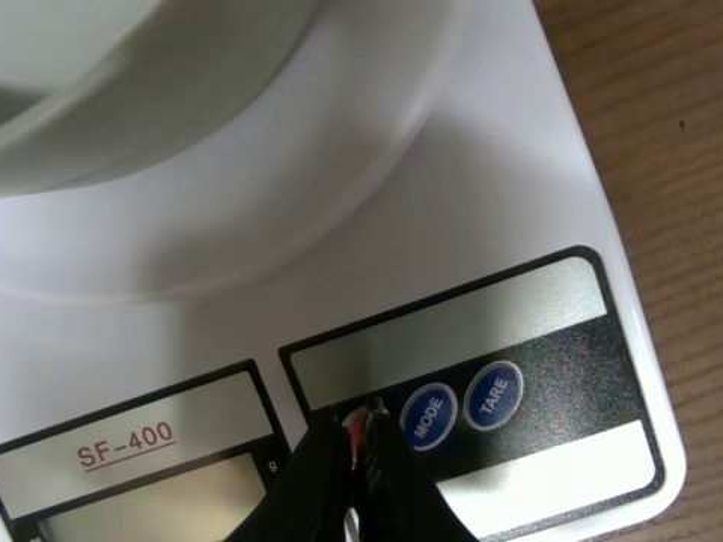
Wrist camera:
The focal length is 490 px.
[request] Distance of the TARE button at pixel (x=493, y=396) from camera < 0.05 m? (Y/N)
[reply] N.
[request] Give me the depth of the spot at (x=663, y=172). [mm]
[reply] 119 mm.
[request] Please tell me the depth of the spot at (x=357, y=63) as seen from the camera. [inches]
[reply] It's roughly 3.7 in from the lens.
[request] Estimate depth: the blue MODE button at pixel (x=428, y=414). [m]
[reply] Somewhere near 0.104 m.
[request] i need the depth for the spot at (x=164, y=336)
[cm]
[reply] It's roughly 10.4 cm from the lens.
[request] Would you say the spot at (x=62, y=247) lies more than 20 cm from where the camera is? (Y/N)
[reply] N.
